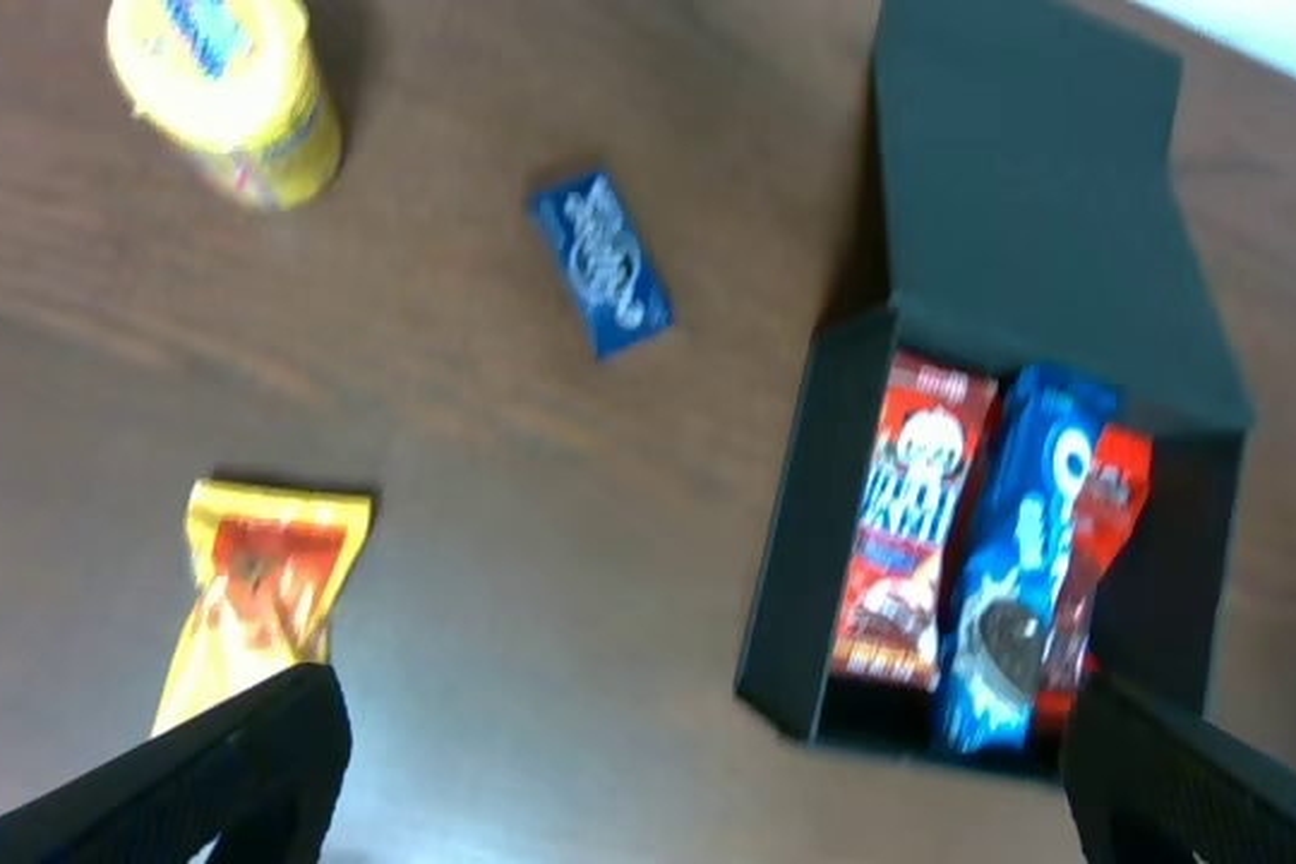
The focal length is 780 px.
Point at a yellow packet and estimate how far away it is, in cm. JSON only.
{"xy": [274, 538], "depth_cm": 30.2}
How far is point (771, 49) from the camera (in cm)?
39.7
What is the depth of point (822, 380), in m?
0.376
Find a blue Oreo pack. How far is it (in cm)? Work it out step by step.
Pixel: (579, 212)
Edges: (568, 182), (638, 340)
Span in the image = sqrt((638 - 568)**2 + (340 - 182)**2) = 173 px
True span ~ 7.5 cm
Depth = focal length * true span / span in the image = 780 * 7.5 / 173 = 33.8 cm
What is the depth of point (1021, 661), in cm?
33.2
